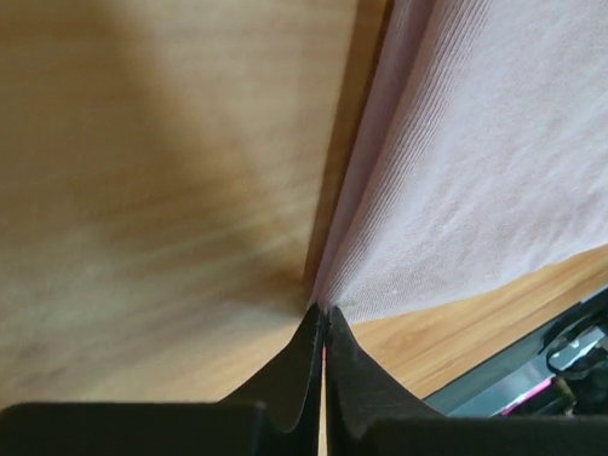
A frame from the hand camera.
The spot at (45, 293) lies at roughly 3.5 in from the camera.
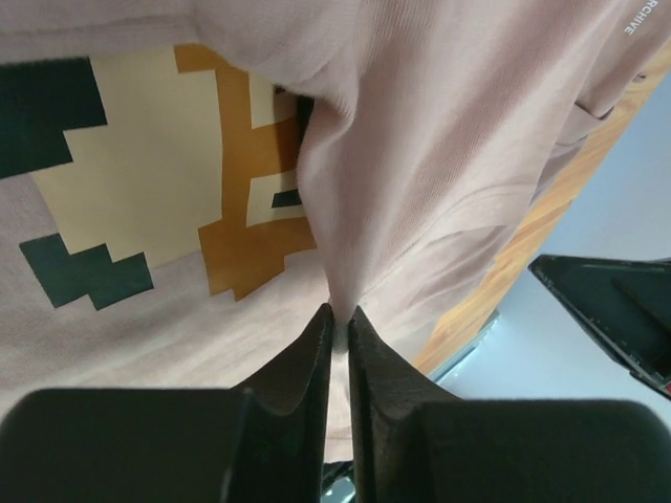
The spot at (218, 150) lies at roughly 3.5 in from the camera.
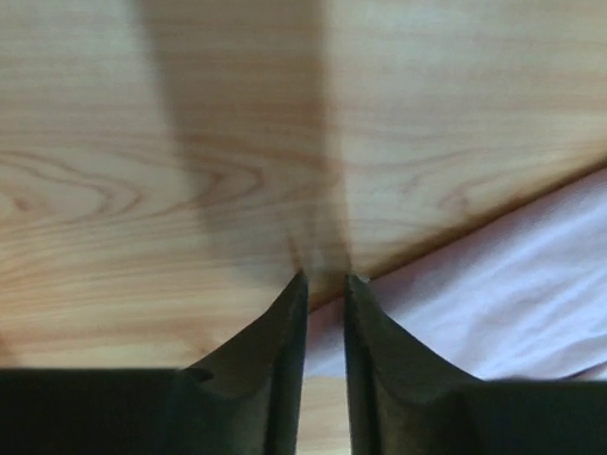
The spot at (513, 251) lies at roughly 5.3 in from the camera.
